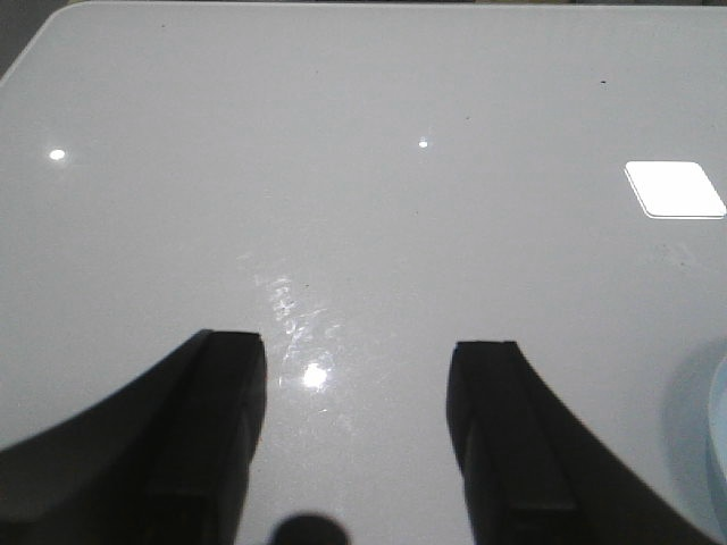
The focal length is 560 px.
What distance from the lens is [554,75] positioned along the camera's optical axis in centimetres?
59.9

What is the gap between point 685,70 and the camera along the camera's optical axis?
606mm

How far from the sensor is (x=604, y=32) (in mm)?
666

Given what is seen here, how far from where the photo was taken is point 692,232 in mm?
438

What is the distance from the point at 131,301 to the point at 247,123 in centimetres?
22.1

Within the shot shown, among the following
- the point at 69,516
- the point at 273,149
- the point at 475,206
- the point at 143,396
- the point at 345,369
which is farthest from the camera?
the point at 273,149

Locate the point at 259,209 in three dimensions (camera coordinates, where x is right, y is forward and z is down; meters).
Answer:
(-0.085, 0.453, -0.031)

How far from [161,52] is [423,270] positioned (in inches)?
16.40

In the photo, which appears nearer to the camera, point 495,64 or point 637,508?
point 637,508

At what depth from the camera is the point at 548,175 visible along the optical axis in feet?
1.591

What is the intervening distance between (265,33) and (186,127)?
7.78 inches

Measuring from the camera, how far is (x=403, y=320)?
378 millimetres

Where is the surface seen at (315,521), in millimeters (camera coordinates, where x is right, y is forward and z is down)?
(-26, 291, 142)

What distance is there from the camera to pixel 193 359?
4.07 inches

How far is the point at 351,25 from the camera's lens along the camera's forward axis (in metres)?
0.675

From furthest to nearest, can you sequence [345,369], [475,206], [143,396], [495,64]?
[495,64]
[475,206]
[345,369]
[143,396]

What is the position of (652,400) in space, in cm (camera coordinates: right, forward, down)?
(17.4, 34.0, 9.2)

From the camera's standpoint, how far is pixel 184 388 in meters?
0.096

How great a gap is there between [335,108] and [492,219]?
205mm

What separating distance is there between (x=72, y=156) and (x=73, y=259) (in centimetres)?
13.1

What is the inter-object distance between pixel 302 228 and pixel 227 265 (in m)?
0.065

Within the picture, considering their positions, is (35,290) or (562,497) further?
(35,290)

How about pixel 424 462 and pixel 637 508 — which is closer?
pixel 637 508
